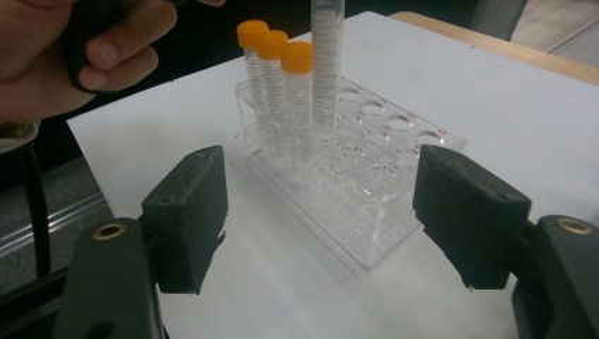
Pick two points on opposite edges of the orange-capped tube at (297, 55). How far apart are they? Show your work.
True size ≈ 2.0 cm
Edge pixels: (297, 41), (297, 74)
Size in pixels = 74 − 41 = 33 px
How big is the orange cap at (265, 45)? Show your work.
True size ≈ 1.7 cm
Edge pixels: (256, 45), (283, 45)
Size in pixels = 283 − 256 = 27 px
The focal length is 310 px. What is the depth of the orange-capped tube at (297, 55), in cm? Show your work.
Distance from the camera = focal length × true size ÷ size in pixels = 310 × 2.0 ÷ 33 = 18.8 cm
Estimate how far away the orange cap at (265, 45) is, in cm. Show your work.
Distance from the camera = focal length × true size ÷ size in pixels = 310 × 1.7 ÷ 27 = 19.5 cm
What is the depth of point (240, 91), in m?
0.24
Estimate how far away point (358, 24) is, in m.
0.51
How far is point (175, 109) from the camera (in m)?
0.35
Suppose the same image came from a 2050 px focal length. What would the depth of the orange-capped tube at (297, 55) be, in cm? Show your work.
Distance from the camera = focal length × true size ÷ size in pixels = 2050 × 2.0 ÷ 33 = 124.2 cm
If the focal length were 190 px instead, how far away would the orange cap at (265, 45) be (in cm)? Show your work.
Distance from the camera = focal length × true size ÷ size in pixels = 190 × 1.7 ÷ 27 = 12.0 cm
